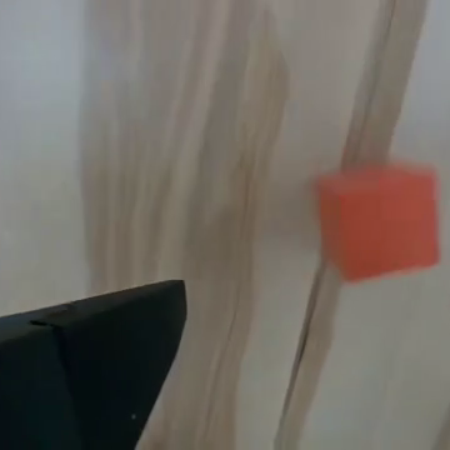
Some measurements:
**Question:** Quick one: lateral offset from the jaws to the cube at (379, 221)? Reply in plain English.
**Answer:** Something like 0.9in to the right.

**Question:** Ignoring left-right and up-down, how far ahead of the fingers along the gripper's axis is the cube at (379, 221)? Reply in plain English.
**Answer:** 1.6in more.

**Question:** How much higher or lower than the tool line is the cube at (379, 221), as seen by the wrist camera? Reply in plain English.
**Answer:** Shift 0.3in up to line up.

